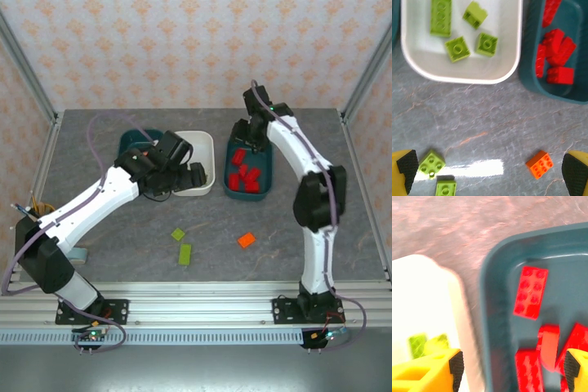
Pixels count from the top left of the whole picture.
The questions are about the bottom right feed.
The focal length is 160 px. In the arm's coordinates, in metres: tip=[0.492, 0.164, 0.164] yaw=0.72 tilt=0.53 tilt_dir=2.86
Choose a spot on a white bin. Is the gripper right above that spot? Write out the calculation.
White bin: at (415, 300)
Going straight down, the gripper lands at: (543, 318)
Error right in the picture ≈ -0.218 m
Error up in the picture ≈ 0.022 m
Picture right, in the arm's axes = (cos(yaw), sin(yaw)) = (cos(0.72), sin(0.72)) = (0.752, 0.659)
Picture up, in the arm's axes = (-sin(yaw), cos(yaw)) = (-0.659, 0.752)
Move = error right × picture right + error up × picture up = -0.218 × (0.752, 0.659) + 0.022 × (-0.659, 0.752) = (-0.178, -0.127) m
Target = tip + move = (0.492, 0.164) + (-0.178, -0.127) = (0.314, 0.037) m
Distance to move = √((-0.178)² + (-0.127)²) = 0.219 m
Lined up (within 0.02 m)? 0.219 ≥ 0.02, so no
